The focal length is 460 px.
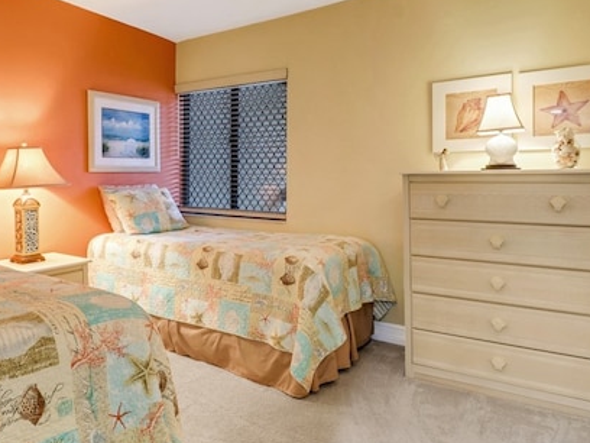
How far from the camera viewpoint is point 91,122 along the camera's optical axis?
10.8 feet

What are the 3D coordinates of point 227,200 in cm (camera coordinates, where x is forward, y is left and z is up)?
(392, 59, 19)

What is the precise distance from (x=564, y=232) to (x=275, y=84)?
7.41 ft

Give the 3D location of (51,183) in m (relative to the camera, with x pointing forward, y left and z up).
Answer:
(2.72, 1.52, 0.24)

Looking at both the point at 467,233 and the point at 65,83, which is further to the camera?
the point at 65,83

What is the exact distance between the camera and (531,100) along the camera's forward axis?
267 cm

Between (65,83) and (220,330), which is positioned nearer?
(220,330)

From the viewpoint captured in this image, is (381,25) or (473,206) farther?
(381,25)

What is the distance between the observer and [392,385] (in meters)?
2.51

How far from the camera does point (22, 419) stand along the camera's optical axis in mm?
964

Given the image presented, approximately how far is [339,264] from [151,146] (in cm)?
209

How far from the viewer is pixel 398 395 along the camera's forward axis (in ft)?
7.87

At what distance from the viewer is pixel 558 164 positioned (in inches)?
95.5

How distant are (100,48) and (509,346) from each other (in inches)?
131

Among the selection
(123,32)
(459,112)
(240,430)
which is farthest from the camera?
(123,32)

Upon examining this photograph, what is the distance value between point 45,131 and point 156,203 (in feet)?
3.07

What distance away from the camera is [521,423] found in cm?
216

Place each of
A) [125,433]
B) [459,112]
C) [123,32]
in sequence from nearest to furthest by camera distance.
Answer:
1. [125,433]
2. [459,112]
3. [123,32]

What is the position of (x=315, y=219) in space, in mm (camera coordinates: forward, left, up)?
(3408, -145, 21)

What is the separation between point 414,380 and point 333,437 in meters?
0.76

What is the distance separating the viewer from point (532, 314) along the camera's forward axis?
2.31 metres

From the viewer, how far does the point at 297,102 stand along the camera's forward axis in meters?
3.42

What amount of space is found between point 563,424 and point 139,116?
3.40 meters
